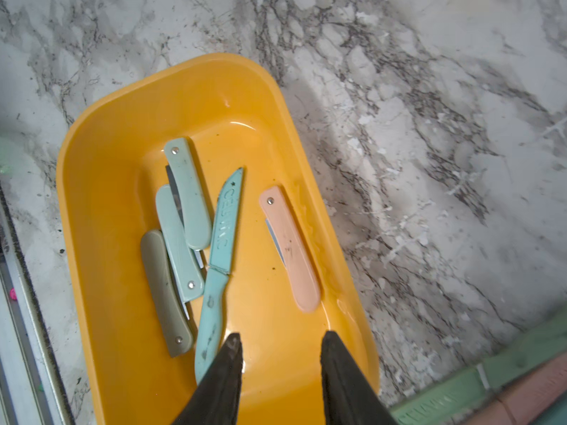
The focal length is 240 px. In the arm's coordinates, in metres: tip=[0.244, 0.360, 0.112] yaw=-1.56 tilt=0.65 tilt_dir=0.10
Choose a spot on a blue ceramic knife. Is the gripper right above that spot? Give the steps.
Blue ceramic knife: at (208, 338)
Where the gripper would land: (285, 301)
Error right in the image ≈ -0.059 m
Error up in the image ≈ -0.026 m
Image right, in the arm's axes = (cos(yaw), sin(yaw)) = (cos(-1.56), sin(-1.56)) = (0.011, -1.000)
Image up, in the arm's axes = (-sin(yaw), cos(yaw)) = (1.000, 0.011)
Move = error right · image right + error up · image up = -0.059 · (0.011, -1.000) + (-0.026) · (1.000, 0.011) = (-0.027, 0.059) m
Goal = tip + move = (0.244, 0.360) + (-0.027, 0.059) = (0.217, 0.419) m
Distance to move = √((-0.027)² + 0.059²) = 0.065 m
Lined up (within 0.02 m)? 0.065 ≥ 0.02, so no
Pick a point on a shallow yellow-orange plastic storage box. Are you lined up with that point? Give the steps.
Shallow yellow-orange plastic storage box: at (213, 101)
Where the gripper would land: (285, 301)
Error right in the image ≈ -0.060 m
Error up in the image ≈ 0.155 m
Image right, in the arm's axes = (cos(yaw), sin(yaw)) = (cos(-1.56), sin(-1.56)) = (0.011, -1.000)
Image up, in the arm's axes = (-sin(yaw), cos(yaw)) = (1.000, 0.011)
Move = error right · image right + error up · image up = -0.060 · (0.011, -1.000) + 0.155 · (1.000, 0.011) = (0.154, 0.062) m
Goal = tip + move = (0.244, 0.360) + (0.154, 0.062) = (0.398, 0.422) m
Distance to move = √(0.154² + 0.062²) = 0.166 m
Lined up (within 0.02 m)? 0.166 ≥ 0.02, so no
